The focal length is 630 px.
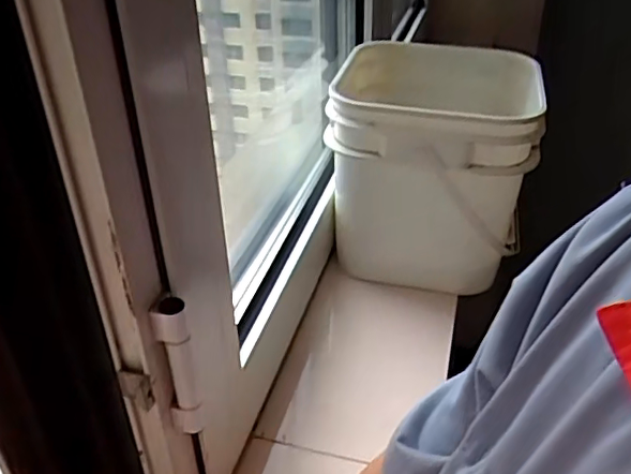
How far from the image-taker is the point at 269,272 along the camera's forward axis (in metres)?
0.55

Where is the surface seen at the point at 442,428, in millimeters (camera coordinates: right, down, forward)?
(66, 99, 325)

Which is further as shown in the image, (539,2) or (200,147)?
(539,2)

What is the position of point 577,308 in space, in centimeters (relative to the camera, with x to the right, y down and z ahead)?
(11.0, 3.0, 26.3)

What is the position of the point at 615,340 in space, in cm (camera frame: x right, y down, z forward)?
(10.6, 3.6, 22.1)

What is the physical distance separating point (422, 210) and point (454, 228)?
0.04 meters

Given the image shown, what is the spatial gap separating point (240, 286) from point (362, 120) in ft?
0.60

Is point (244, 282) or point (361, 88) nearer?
point (244, 282)

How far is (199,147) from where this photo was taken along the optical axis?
2.151ft

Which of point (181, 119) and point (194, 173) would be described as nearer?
point (181, 119)

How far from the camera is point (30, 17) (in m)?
0.24

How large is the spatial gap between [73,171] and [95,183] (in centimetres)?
1.1

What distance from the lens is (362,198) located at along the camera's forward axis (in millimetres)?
608

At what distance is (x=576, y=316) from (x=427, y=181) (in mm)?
329

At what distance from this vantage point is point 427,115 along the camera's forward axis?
542mm

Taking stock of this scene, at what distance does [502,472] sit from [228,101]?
0.44 metres

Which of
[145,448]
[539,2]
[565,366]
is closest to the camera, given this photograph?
[565,366]

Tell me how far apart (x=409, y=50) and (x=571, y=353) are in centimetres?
52.2

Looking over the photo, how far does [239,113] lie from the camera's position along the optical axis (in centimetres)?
63.1

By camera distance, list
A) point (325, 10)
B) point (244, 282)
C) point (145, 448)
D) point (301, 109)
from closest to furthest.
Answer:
point (145, 448) < point (244, 282) < point (301, 109) < point (325, 10)

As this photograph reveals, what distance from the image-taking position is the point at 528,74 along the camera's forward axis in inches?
27.33

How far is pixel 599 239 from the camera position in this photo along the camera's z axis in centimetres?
26.6

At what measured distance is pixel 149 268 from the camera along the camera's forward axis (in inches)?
13.22
